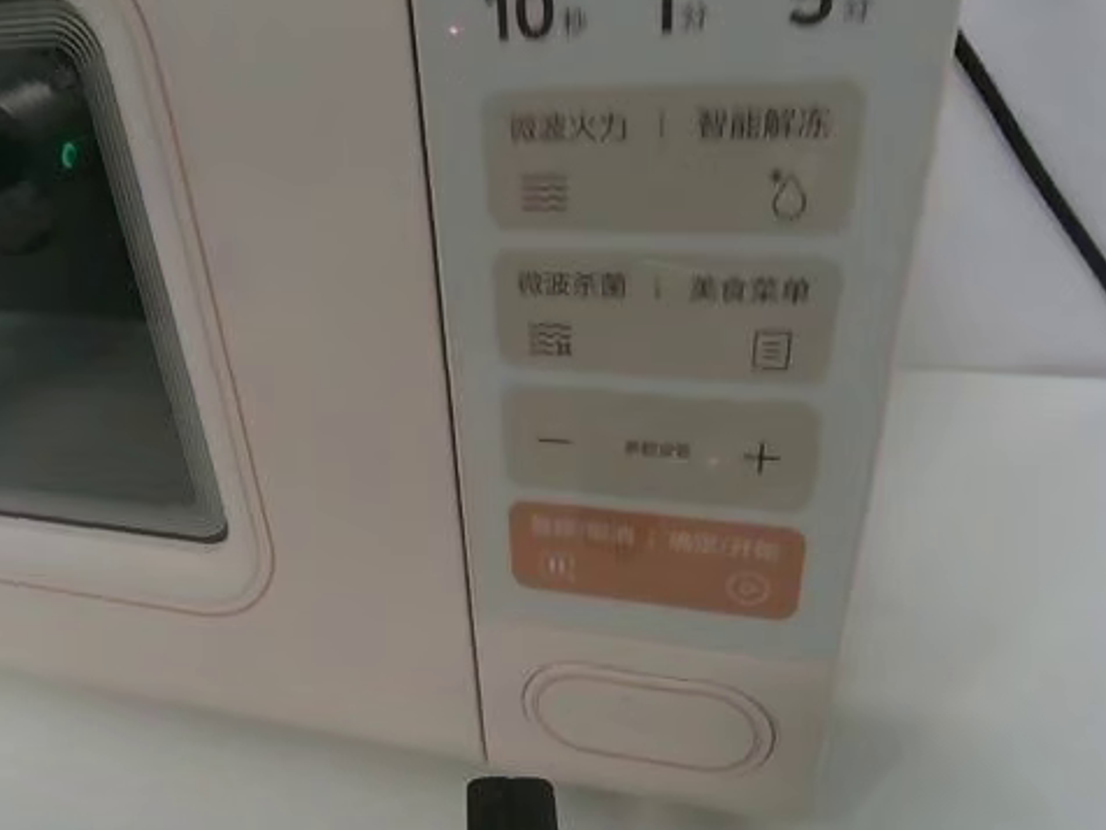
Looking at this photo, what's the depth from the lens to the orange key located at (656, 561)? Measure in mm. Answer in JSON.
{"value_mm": 188}
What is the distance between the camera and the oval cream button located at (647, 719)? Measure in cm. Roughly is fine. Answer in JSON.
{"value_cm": 21}
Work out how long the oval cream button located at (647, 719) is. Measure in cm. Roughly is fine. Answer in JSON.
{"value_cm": 6}
